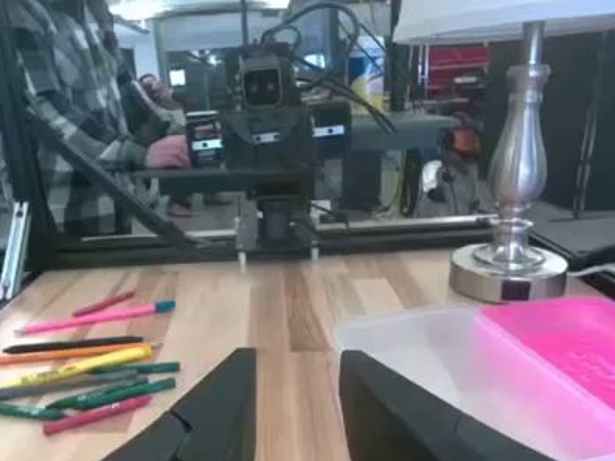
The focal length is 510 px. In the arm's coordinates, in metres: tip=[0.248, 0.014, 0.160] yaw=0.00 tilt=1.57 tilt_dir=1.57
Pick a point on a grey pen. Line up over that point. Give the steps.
Grey pen: at (6, 393)
Spot straight below the gripper: below the image
Offset right in the image ≈ -0.233 m
Offset up in the image ≈ 0.287 m
Image right, in the arm's axes = (cos(yaw), sin(yaw)) = (cos(0.00), sin(0.00)) = (1.000, 0.000)
Image up, in the arm's axes = (-sin(yaw), cos(yaw)) = (0.000, 1.000)
Move = offset right * image right + offset up * image up = -0.233 * (1.000, 0.000) + 0.287 * (0.000, 1.000) = (-0.233, 0.287) m
Goal = tip + move = (0.248, 0.014) + (-0.233, 0.287) = (0.015, 0.301) m
Length of the move = sqrt((-0.233)^2 + 0.287^2) = 0.370 m
Lined up before moving (within 0.02 m)? 0.370 >= 0.02, so no
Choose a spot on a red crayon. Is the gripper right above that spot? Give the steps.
Red crayon: at (123, 407)
Spot straight below the gripper: below the image
Offset right in the image ≈ -0.120 m
Offset up in the image ≈ 0.255 m
Image right, in the arm's axes = (cos(yaw), sin(yaw)) = (cos(0.00), sin(0.00)) = (1.000, 0.000)
Image up, in the arm's axes = (-sin(yaw), cos(yaw)) = (0.000, 1.000)
Move = offset right * image right + offset up * image up = -0.120 * (1.000, 0.000) + 0.255 * (0.000, 1.000) = (-0.120, 0.255) m
Goal = tip + move = (0.248, 0.014) + (-0.120, 0.255) = (0.128, 0.269) m
Length of the move = sqrt((-0.120)^2 + 0.255^2) = 0.282 m
Lined up (within 0.02 m)? 0.282 >= 0.02, so no
